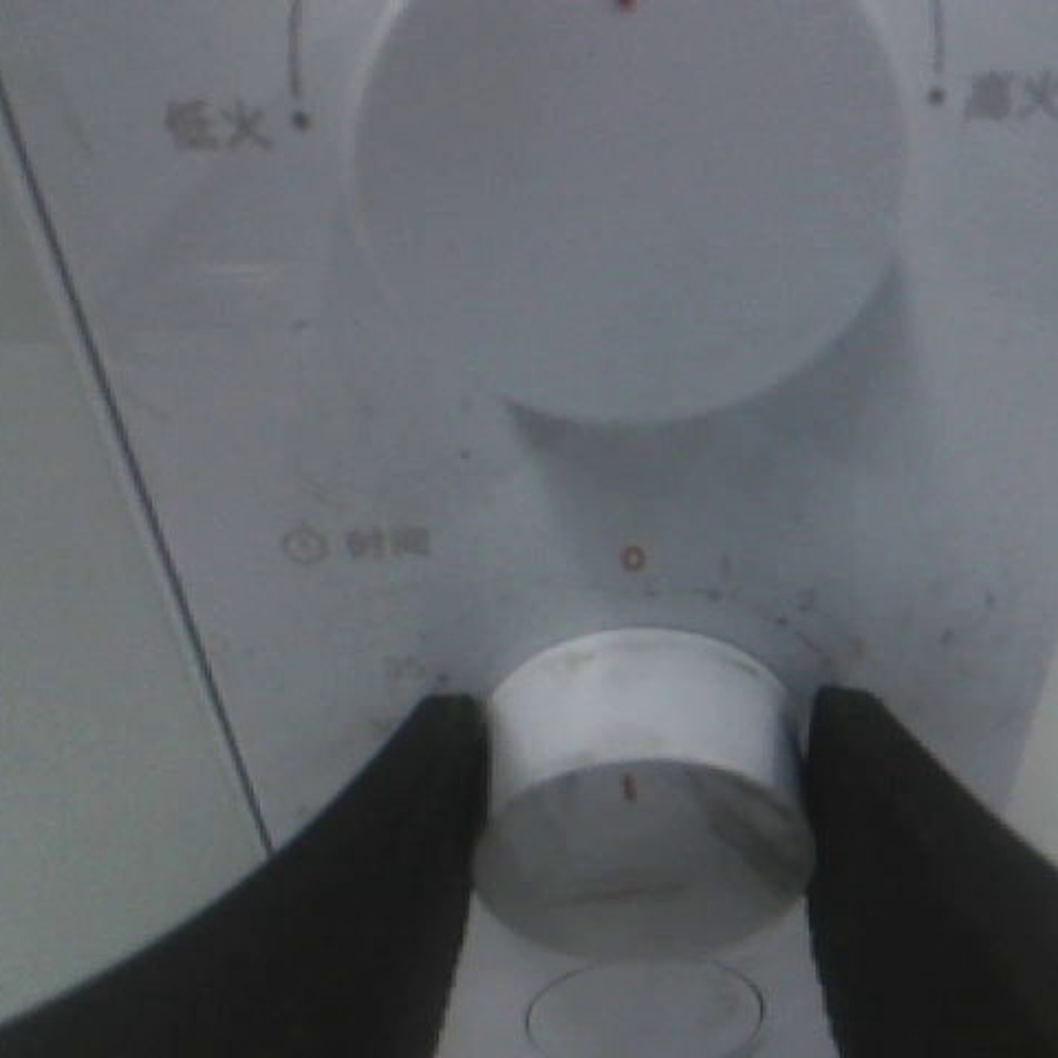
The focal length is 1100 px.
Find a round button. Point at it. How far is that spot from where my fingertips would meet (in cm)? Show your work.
Where the fingertips would meet: at (637, 772), depth ≈ 12.0 cm
Round button: at (624, 208), depth ≈ 7.2 cm
Forward = object depth - fingertip depth = 7.2 - 12.0 = -4.8 cm
Right of the fingertips ≈ -0.1 cm
Down from the fingertips ≈ -4.9 cm
Distance = sqrt(forward^2 + right^2 + down^2) = sqrt((-4.8)^2 + (-0.1)^2 + (-4.9)^2) = 6.9 cm
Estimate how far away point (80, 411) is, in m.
0.10
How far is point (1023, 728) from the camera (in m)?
0.13
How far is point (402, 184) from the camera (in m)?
0.07
